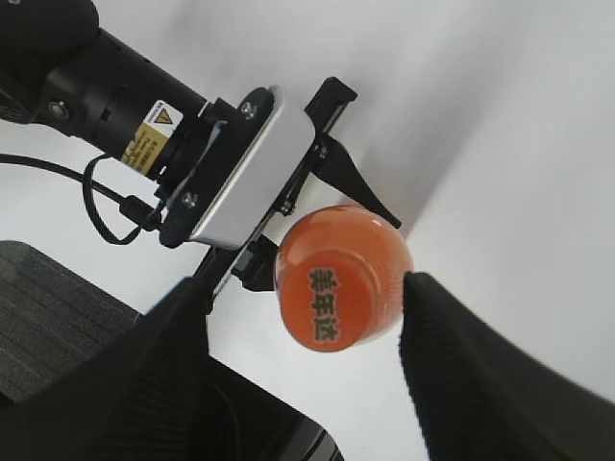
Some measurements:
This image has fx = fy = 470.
Picture the camera frozen in place: which way must the label at (163, 119) move to reach the horizontal centre of the image? Answer in JSON.
=> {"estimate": "right"}
Across the image, toward the bottle at (342, 261), which way does the label at (163, 119) need to go? Left or right? Answer in JSON.
=> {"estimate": "right"}
Which way does the bottle at (342, 261) need to move relative to the camera to reach the label at (163, 119), farther or closer? Answer in JSON.
=> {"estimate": "farther"}
In image coordinates, must the bottle at (342, 261) move up or down to reach the label at (163, 119)? Answer in JSON.
=> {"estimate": "up"}
